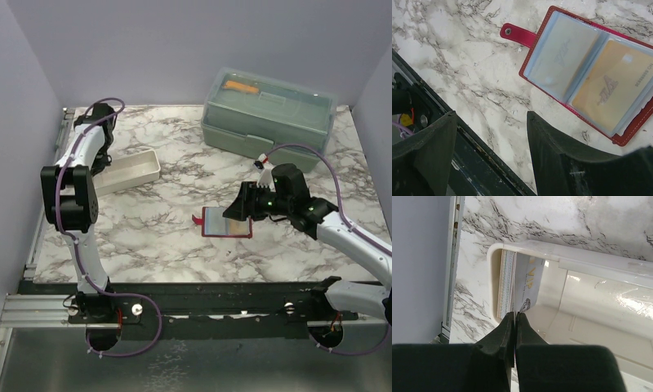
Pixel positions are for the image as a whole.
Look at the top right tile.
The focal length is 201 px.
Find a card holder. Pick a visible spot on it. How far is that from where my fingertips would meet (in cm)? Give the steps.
Where the fingertips would meet: at (490, 115), depth ≈ 14.9 cm
Card holder: at (591, 74), depth ≈ 22.7 cm
Forward = object depth - fingertip depth = 22.7 - 14.9 = 7.8 cm
Right of the fingertips ≈ 11.2 cm
Down from the fingertips ≈ -3.6 cm
Straight-line distance = sqrt(forward^2 + right^2 + down^2) = sqrt(7.8^2 + 11.2^2 + (-3.6)^2) = 14.1 cm
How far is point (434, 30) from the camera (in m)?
0.438
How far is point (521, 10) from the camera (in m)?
0.292
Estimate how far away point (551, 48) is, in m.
0.253
